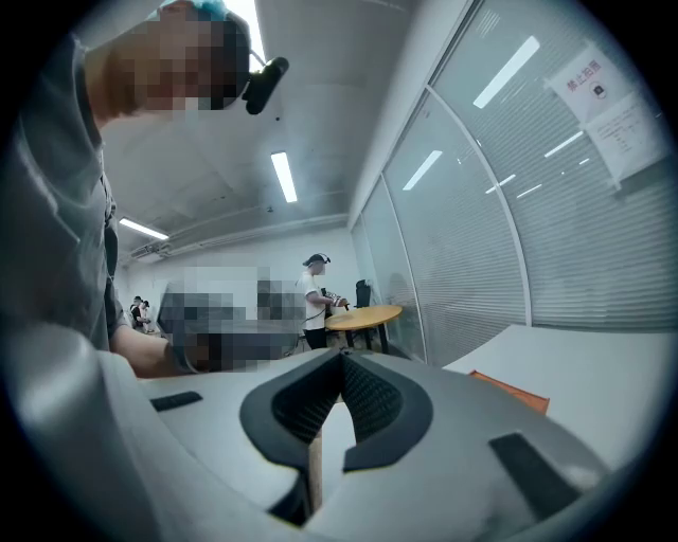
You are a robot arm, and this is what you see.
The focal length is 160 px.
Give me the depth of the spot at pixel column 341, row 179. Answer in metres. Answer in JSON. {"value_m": 3.359}
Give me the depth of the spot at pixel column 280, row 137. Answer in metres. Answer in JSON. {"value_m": 2.080}
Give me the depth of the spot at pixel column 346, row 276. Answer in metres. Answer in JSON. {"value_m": 3.841}
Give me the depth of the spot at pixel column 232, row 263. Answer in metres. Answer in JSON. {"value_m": 3.665}
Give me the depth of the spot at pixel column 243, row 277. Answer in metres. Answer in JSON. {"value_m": 3.647}
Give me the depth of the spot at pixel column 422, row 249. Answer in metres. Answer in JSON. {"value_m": 1.370}
